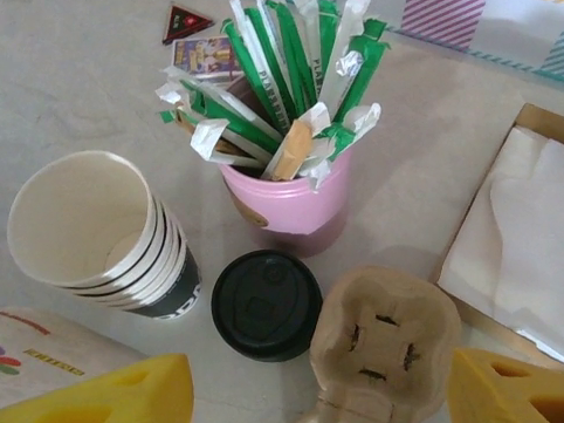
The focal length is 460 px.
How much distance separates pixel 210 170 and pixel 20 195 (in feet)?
0.734

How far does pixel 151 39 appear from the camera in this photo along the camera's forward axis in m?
0.582

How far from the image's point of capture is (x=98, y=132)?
529mm

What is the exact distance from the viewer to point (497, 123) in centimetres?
49.3

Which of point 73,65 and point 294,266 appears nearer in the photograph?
point 294,266

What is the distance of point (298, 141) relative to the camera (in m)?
0.251

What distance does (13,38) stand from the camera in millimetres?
601

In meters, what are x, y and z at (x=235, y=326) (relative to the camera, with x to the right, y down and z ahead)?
(-0.035, 0.088, 0.359)

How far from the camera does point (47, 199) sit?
12.13 inches

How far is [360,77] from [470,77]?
0.296m

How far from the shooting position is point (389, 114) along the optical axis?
19.99 inches

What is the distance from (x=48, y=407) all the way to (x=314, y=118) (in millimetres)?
195

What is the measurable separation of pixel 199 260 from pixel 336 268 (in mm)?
133

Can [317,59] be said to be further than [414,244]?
No

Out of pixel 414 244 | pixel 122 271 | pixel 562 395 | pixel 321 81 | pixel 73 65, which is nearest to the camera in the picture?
pixel 562 395

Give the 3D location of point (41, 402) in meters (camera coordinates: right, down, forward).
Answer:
(-0.037, 0.029, 0.073)

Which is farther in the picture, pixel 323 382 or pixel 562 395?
pixel 323 382

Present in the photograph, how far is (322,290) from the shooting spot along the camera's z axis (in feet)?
1.417

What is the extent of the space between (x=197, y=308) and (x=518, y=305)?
28.3cm

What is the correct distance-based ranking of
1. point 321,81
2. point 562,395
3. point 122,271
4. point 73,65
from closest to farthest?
point 562,395, point 122,271, point 321,81, point 73,65

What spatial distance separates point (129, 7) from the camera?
0.609 meters

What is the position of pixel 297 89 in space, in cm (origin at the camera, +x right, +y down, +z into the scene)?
(1.2, -9.1, 34.4)

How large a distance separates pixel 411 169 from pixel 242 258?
0.688 feet
